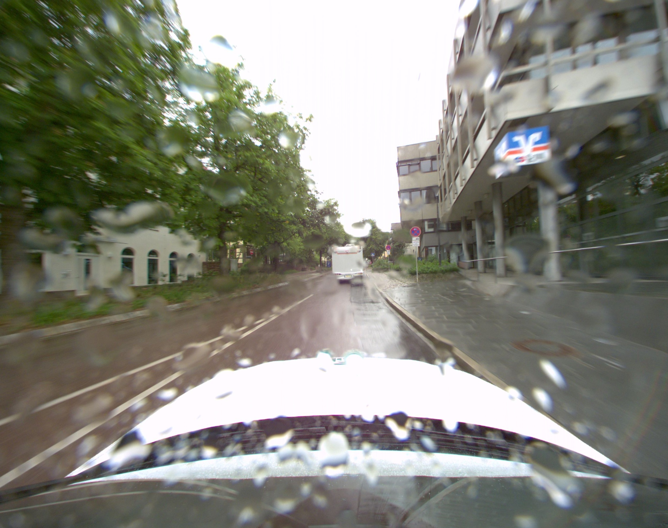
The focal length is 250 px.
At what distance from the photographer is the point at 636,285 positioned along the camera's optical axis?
18.2ft

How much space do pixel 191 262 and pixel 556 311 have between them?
24443mm

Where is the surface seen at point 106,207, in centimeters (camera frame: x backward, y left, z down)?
(-1034, 962, -226)

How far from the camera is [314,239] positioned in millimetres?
38223

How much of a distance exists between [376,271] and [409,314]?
82.0 ft

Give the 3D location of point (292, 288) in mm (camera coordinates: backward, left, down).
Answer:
(-14763, 2724, 1511)

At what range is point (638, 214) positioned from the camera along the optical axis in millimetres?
7361

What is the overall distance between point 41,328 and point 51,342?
453mm

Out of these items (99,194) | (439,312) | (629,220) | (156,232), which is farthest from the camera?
(156,232)

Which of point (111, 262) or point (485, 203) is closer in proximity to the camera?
point (111, 262)

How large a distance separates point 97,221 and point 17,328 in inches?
185

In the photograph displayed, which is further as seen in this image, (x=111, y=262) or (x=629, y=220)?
(x=111, y=262)

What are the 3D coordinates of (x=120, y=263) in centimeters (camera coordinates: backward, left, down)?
(-1529, 1336, 9)

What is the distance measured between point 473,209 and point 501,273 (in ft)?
27.4

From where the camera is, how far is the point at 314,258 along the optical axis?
56.2 meters

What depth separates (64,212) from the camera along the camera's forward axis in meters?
7.65

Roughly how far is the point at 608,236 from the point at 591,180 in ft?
7.27

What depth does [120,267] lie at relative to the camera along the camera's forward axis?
15.3 m

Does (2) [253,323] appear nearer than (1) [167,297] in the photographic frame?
Yes

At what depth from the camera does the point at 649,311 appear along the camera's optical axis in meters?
3.90

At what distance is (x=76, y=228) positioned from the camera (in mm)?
7904

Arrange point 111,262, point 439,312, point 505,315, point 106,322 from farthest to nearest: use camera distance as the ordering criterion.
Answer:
point 111,262 → point 106,322 → point 439,312 → point 505,315

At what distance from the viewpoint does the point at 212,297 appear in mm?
11038
